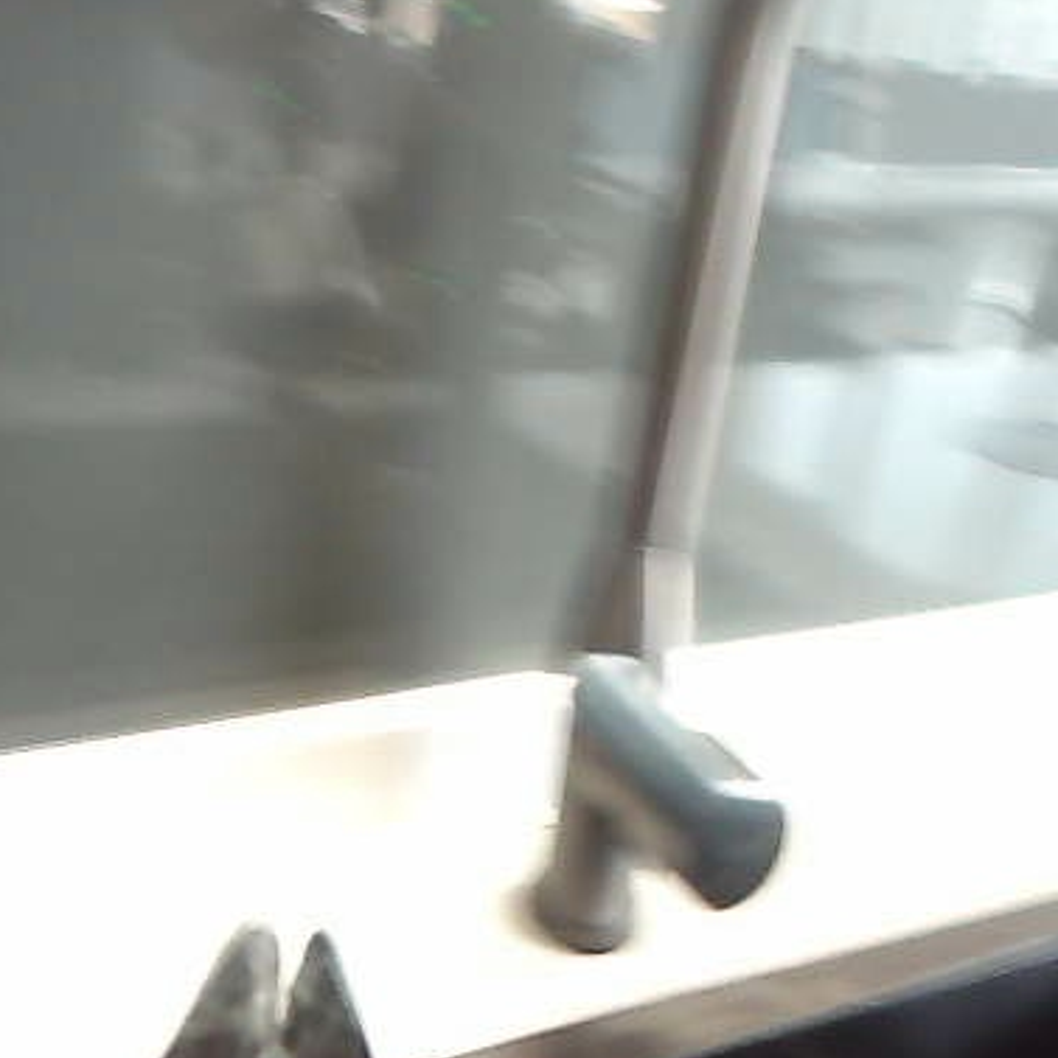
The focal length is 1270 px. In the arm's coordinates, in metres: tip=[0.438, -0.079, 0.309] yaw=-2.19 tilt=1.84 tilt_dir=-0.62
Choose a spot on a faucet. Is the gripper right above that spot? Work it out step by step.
Faucet: at (658, 792)
Where the gripper would land: below the image
Offset right in the image ≈ 0.083 m
Offset up in the image ≈ 0.257 m
Image right, in the arm's axes = (cos(yaw), sin(yaw)) = (cos(-2.19), sin(-2.19)) = (-0.580, -0.814)
Image up, in the arm's axes = (-sin(yaw), cos(yaw)) = (0.814, -0.580)
Move = offset right × image right + offset up × image up = 0.083 × (-0.580, -0.814) + 0.257 × (0.814, -0.580) = (0.161, -0.217) m
Goal = tip + move = (0.438, -0.079) + (0.161, -0.217) = (0.599, -0.296) m
Length of the move = √(0.161² + (-0.217)²) = 0.270 m
Lined up (within 0.02 m)? 0.270 ≥ 0.02, so no
